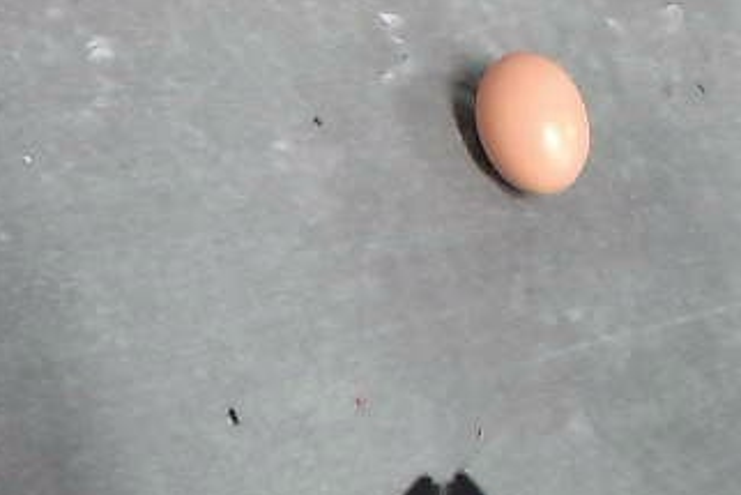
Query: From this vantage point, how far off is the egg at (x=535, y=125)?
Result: Somewhere near 0.401 metres.
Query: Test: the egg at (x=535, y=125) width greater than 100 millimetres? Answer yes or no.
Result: No.
